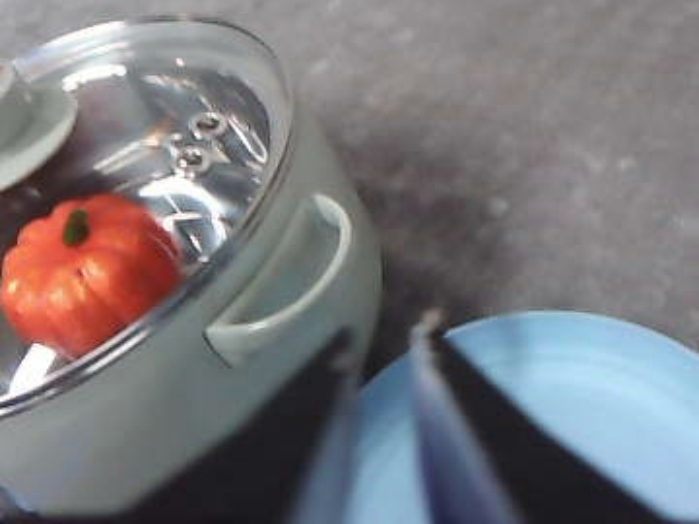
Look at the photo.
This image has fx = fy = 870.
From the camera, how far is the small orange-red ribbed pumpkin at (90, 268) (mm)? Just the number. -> 402
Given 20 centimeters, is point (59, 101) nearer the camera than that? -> No
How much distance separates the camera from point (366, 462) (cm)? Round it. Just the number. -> 40
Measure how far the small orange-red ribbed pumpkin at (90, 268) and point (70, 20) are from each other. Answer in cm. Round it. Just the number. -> 50
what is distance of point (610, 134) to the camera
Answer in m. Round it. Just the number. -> 0.48
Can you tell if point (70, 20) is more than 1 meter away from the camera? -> No
